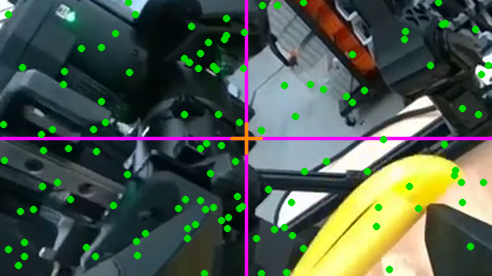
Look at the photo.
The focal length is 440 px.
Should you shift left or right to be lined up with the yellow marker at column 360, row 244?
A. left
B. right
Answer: B
